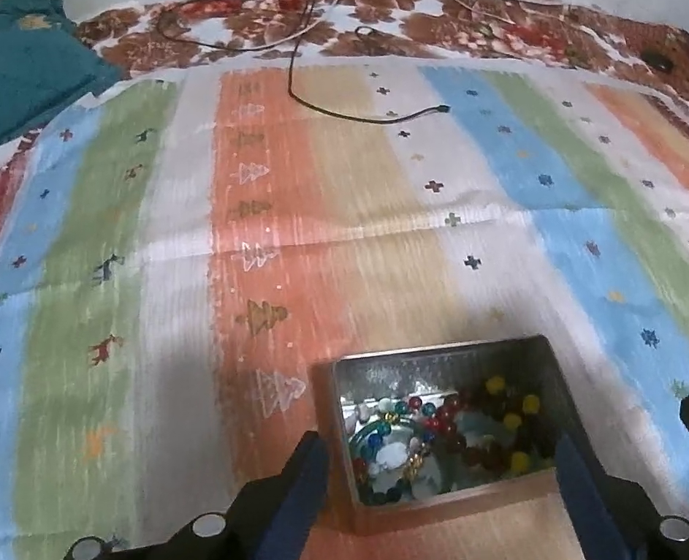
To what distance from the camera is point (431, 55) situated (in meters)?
0.74

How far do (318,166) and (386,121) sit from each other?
5.18 inches

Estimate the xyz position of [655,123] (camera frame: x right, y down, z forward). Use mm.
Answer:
(583, -331, 687)

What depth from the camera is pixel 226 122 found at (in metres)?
0.55

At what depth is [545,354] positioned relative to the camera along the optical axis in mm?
267

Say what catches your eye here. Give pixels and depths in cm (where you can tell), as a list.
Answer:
- striped cloth (508, 228): 43.1 cm
- black cable (382, 121)
- small rectangular metal box (435, 371): 28.1 cm

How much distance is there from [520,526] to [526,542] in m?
0.01

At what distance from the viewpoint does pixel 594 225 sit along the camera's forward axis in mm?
444

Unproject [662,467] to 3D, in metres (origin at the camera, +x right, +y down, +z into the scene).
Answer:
(0.237, 0.141, 0.256)

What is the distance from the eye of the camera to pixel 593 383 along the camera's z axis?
12.34 inches

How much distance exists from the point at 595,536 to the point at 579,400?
271 mm

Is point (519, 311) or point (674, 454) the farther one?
point (519, 311)

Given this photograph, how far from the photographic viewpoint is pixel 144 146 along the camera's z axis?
517 mm

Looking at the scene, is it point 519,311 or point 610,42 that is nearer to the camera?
point 519,311

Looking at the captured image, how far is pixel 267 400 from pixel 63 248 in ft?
0.95

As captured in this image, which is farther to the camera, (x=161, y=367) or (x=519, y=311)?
(x=519, y=311)

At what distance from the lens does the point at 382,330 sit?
0.35m

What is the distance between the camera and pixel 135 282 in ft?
1.23
